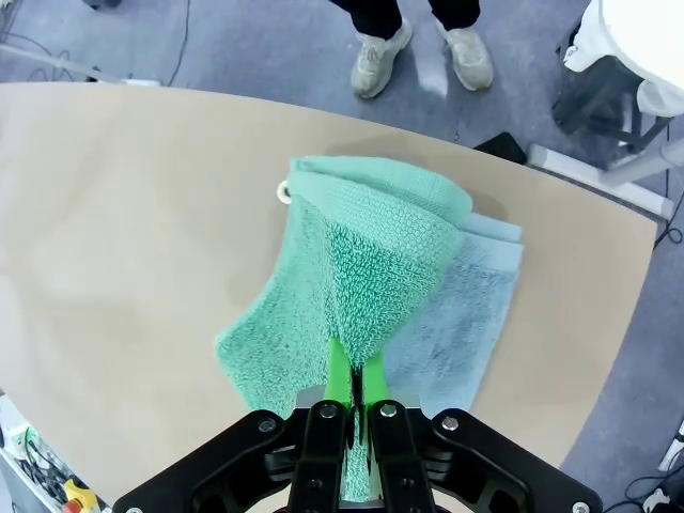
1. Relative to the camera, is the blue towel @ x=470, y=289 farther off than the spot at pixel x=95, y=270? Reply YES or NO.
NO.
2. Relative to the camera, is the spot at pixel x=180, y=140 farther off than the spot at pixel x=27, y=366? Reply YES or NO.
NO.
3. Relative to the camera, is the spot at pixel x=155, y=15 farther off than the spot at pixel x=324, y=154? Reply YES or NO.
YES.
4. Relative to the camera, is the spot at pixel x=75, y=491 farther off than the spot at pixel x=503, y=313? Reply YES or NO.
YES.
